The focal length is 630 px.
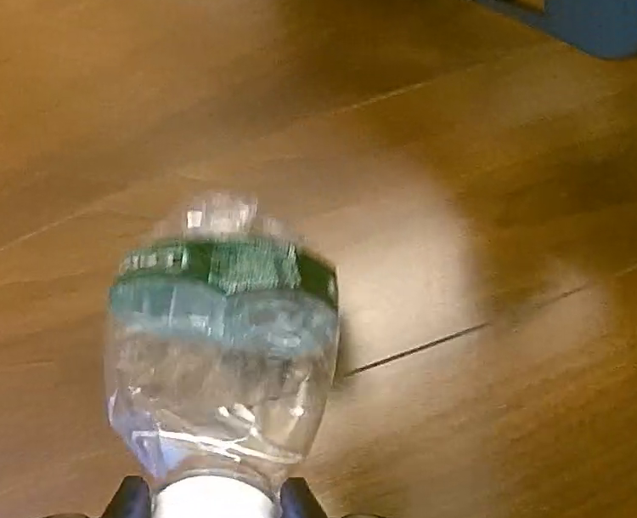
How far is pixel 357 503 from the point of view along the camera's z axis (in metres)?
0.29

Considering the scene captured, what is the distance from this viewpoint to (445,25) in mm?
362

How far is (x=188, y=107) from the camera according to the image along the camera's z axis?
36.7cm

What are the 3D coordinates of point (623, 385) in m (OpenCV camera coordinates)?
(0.159, 0.059, 0.294)

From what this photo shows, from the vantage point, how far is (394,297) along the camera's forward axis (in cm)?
32.0

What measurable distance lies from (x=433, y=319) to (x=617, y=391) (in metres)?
0.10

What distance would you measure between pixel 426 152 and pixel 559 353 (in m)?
0.13

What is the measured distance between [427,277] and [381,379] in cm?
5.7

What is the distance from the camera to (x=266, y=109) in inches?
14.18

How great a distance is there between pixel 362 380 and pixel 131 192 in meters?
0.17

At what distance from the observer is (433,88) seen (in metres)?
0.35

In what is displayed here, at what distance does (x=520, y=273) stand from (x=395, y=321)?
7.0 centimetres

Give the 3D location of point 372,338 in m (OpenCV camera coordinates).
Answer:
(0.027, 0.039, 0.315)

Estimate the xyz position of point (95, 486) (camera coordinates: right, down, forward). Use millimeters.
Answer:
(-117, 120, 304)

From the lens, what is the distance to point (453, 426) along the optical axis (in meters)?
0.30

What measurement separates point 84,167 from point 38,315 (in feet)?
0.31

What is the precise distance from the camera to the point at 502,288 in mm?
314

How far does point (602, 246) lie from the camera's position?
315 mm
